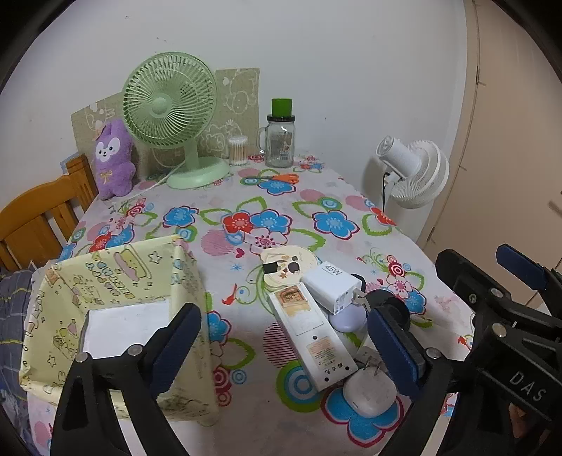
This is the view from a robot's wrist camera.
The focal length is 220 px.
From the camera's viewpoint, the closer of the surface at (218, 181) and the surface at (184, 266) is the surface at (184, 266).
The surface at (400, 169) and the surface at (184, 266) are 73.6cm apart.
The image puts the surface at (349, 165) at a depth of 77.4cm.
From the surface at (349, 165) to the surface at (364, 388) it is 78.4cm.
A straight line from the surface at (444, 247) to the surface at (218, 181) would be 127.7cm long.
